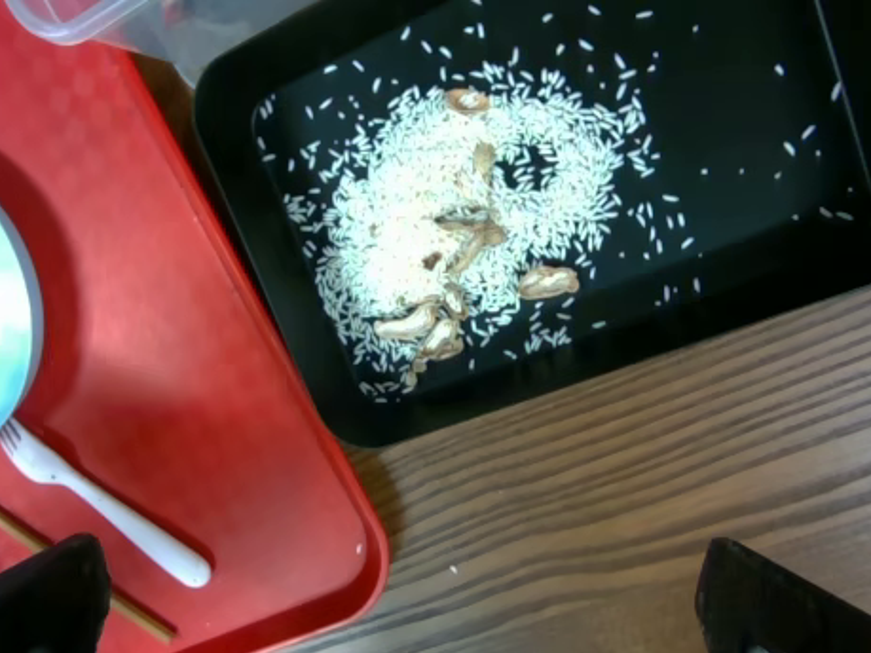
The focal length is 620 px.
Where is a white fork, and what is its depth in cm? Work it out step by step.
Pixel: (38, 464)
Endpoints: (0, 433), (205, 584)
Apparent size = √((205 − 0)² + (584 − 433)²) = 255 px
Real size ≈ 15.2 cm
Distance = focal length × real size ÷ apparent size = 620 × 15.2 ÷ 255 = 37.0 cm
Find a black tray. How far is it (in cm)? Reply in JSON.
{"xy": [773, 262], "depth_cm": 27.4}
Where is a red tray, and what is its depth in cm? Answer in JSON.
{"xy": [169, 405], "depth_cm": 34.5}
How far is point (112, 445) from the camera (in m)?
0.357
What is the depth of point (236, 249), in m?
0.319
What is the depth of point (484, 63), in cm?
27.9
